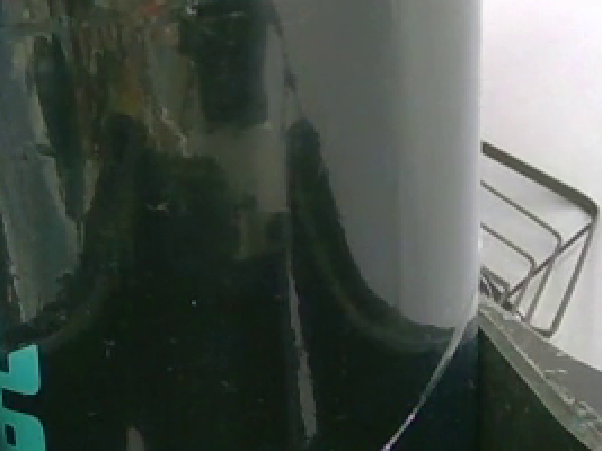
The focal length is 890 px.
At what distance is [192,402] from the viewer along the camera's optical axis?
0.096 meters

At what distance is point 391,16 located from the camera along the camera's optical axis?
96mm

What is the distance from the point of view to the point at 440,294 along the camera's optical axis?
10.8cm

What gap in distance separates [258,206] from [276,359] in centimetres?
1.7

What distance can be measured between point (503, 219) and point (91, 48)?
680mm

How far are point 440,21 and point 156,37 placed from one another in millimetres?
34

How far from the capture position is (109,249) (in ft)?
0.308

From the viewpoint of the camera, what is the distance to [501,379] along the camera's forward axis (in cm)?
11.8

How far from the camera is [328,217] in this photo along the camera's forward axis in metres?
0.096

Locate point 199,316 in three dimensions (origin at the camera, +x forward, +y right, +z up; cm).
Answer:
(9.4, -1.1, -1.0)

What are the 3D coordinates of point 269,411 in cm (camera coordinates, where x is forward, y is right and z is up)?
(9.7, -0.4, -2.0)

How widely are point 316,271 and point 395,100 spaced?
21 millimetres

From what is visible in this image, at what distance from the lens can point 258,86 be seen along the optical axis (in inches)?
3.56

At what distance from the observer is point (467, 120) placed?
0.109 meters

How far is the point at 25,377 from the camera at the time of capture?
10.2cm

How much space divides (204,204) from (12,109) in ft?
0.079

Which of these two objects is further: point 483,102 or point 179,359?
point 483,102

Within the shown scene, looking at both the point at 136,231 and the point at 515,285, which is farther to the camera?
the point at 515,285

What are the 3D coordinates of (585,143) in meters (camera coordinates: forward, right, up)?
(0.694, 0.219, 0.064)

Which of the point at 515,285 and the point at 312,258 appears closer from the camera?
the point at 312,258
